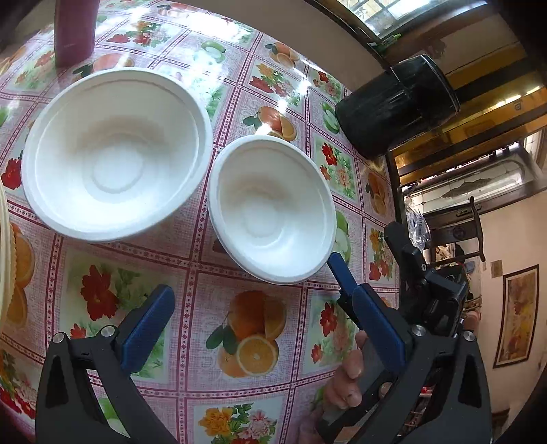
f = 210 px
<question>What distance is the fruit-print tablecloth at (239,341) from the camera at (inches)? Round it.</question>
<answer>Looks like 7 in.</answer>
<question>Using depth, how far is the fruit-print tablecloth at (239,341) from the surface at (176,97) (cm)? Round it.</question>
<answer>~22 cm</answer>
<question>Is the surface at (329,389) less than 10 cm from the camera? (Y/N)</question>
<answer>N</answer>
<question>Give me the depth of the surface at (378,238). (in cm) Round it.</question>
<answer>Close to 34 cm.</answer>
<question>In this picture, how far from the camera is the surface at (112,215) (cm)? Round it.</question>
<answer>It's roughly 14 cm from the lens.</answer>
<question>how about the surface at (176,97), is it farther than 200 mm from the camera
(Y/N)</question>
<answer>N</answer>
